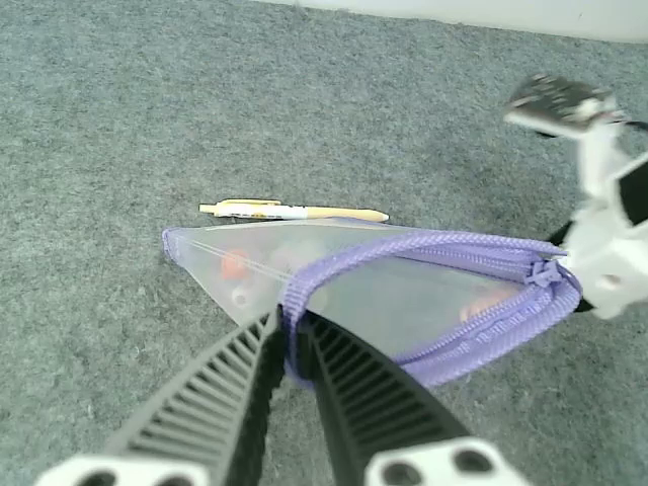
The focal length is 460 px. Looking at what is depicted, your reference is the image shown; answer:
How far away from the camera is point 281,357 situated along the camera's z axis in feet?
0.417

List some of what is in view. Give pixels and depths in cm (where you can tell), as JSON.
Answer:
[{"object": "pouch", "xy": [405, 298]}, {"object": "cream pen", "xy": [295, 212], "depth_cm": 33.8}]

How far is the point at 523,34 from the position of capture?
1.742 feet

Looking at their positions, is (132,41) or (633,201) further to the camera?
(132,41)

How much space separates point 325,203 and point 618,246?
0.203m

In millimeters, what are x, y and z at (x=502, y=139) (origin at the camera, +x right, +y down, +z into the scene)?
(175, -102, 445)

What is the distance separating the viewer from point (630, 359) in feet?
1.208

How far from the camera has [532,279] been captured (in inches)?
7.08

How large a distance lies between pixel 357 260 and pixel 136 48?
1.096 ft

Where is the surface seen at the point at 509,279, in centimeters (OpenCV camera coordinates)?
(7.5, 1.4, 18.4)

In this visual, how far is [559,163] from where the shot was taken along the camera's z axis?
1.477 feet

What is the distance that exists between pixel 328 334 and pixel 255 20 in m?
0.390

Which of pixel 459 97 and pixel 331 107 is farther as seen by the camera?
pixel 459 97

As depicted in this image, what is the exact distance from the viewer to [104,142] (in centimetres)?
33.3

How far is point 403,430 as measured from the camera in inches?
3.35

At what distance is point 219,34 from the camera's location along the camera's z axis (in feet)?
1.342

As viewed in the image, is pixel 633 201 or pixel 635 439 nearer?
pixel 633 201

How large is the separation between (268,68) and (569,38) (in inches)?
15.21
